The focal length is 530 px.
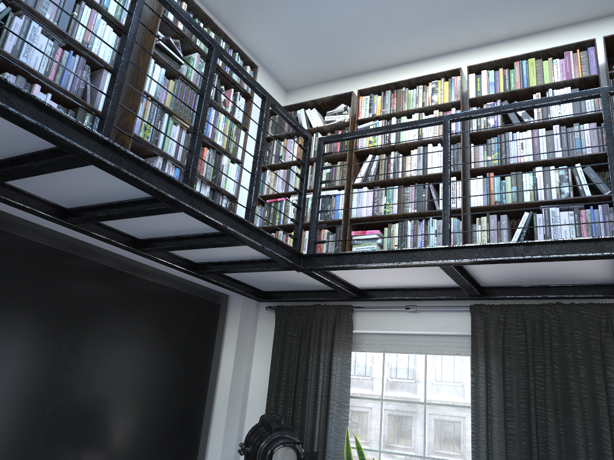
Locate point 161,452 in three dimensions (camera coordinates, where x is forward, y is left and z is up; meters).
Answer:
(3.54, 0.97, -1.63)

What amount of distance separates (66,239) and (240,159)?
4.55 ft

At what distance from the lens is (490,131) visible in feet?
12.3

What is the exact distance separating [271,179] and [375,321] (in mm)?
1505

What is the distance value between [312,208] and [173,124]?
3.43 ft

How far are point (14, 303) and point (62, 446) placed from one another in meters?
0.85

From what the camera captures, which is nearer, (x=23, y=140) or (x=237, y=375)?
(x=23, y=140)

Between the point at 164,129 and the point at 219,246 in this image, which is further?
the point at 164,129

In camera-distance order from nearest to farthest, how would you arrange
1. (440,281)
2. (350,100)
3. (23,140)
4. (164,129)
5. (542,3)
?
(23,140) → (164,129) → (440,281) → (542,3) → (350,100)

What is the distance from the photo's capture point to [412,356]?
12.7ft

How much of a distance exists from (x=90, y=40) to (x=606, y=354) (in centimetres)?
341

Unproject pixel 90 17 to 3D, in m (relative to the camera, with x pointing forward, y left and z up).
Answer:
(2.87, 1.17, 1.03)

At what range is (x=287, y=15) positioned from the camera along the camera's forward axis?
166 inches

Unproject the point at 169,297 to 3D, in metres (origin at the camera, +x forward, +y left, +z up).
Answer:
(3.74, 0.96, -0.63)

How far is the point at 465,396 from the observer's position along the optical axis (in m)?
3.59

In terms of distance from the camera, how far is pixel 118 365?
3299mm

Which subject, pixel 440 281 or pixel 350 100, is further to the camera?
pixel 350 100

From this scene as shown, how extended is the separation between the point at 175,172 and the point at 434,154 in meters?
1.86

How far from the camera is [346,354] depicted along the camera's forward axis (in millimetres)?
3863

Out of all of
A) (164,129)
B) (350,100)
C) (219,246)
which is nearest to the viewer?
(219,246)

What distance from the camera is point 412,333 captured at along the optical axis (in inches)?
151

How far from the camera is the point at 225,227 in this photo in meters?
2.65

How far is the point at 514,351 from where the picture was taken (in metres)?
3.32
